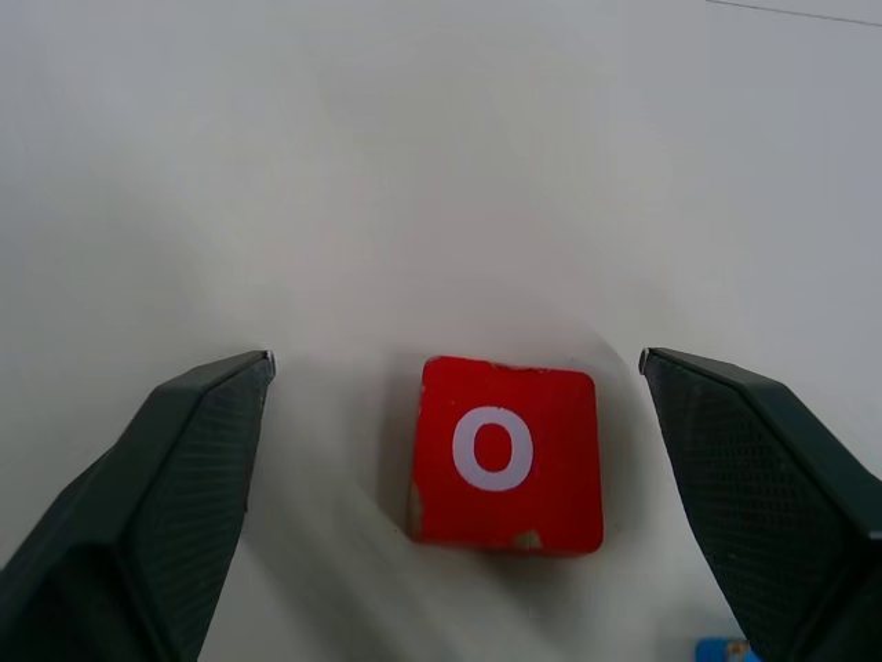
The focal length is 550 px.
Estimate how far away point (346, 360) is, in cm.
10.6
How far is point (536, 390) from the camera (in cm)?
9.7
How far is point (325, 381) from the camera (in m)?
0.103
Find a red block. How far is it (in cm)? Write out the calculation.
Location: (506, 458)
Endpoints: (415, 447), (598, 467)
Span in the image = √((598 − 415)² + (467 − 447)²) = 184 px
Real span ≈ 3.2 cm
Distance = focal length × real span / span in the image = 550 × 3.2 / 184 = 9.6 cm
